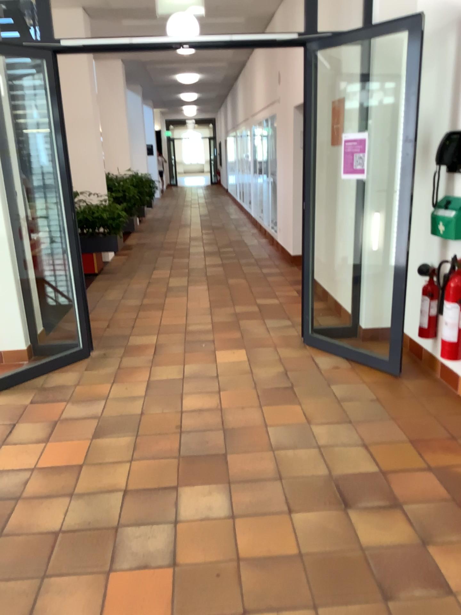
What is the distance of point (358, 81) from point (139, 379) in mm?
2885

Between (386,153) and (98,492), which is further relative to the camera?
(386,153)

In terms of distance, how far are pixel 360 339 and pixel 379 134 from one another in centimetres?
166

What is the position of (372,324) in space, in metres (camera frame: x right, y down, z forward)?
(1.22, 0.20, 4.31)

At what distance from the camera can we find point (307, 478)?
2.54 meters

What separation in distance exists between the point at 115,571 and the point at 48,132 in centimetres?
295

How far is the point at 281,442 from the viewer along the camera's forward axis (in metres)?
2.86

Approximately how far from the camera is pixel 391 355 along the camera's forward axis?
3.66 metres

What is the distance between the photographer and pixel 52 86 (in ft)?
11.6

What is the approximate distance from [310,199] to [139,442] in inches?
88.0

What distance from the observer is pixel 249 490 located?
246 cm

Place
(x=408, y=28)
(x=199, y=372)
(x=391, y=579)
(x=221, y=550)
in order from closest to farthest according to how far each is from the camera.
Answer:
(x=391, y=579) → (x=221, y=550) → (x=408, y=28) → (x=199, y=372)

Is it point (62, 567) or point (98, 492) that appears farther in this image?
point (98, 492)

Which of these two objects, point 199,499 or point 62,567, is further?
point 199,499

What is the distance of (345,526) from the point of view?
2195 mm

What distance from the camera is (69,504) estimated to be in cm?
239

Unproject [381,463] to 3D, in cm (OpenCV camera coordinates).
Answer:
(79, 85, 263)

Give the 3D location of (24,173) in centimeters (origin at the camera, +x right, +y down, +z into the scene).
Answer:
(-168, -104, 412)

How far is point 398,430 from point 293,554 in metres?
1.19

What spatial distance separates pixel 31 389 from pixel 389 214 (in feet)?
9.79

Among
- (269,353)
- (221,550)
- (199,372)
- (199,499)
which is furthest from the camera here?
(269,353)

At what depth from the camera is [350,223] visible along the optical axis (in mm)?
4406

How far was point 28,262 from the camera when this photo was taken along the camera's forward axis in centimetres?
401
